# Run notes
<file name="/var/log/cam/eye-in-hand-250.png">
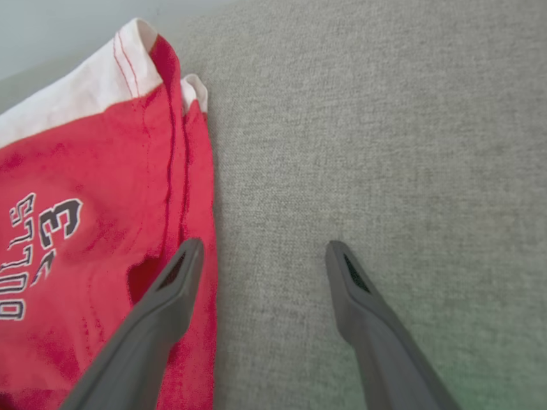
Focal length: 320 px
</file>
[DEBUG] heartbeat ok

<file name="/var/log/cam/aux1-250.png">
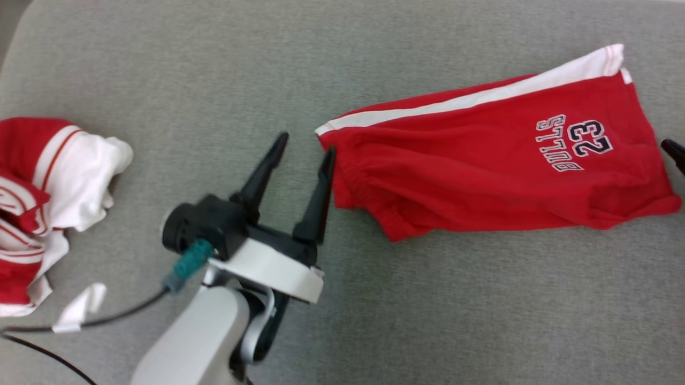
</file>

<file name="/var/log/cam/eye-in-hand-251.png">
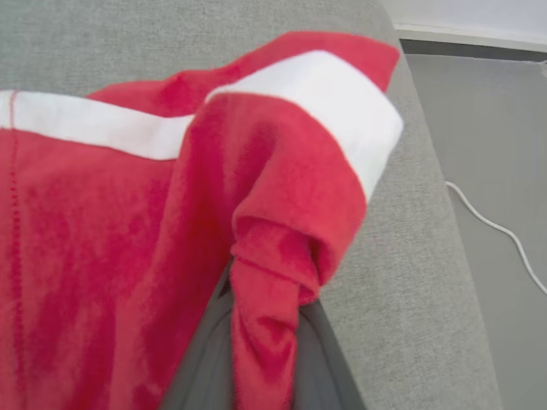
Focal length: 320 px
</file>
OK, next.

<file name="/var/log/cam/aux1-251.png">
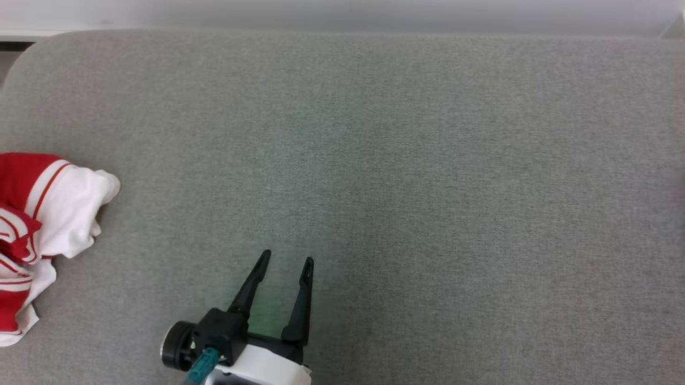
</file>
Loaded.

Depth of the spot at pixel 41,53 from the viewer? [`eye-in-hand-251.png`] 0.169 m
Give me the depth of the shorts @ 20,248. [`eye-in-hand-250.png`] 0.140 m
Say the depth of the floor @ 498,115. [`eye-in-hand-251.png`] 0.676 m
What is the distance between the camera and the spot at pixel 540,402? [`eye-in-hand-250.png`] 0.092 m
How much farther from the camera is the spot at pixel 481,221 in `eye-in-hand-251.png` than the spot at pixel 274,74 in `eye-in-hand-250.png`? 0.418 m
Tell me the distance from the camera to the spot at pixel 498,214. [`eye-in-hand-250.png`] 0.113 m
